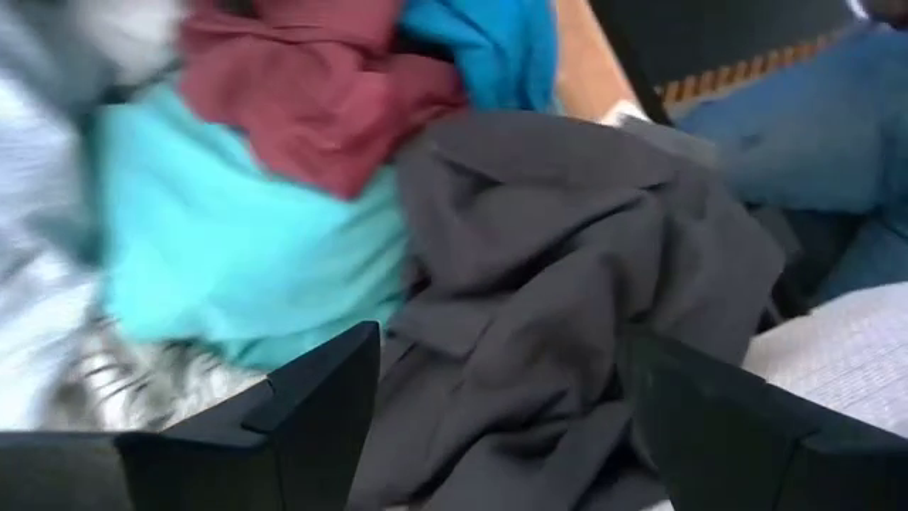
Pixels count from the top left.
up-down alignment to the maroon garment at (305, 77), tool frame (mm; count down as positive)	-62
side shift to align with the dark grey cloth at (568, 270) (mm; count right as positive)	36
depth of the dark grey cloth at (568, 270) (mm)	195
the teal garment at (229, 256) lateral offset from jaws (mm; count right as positive)	-124
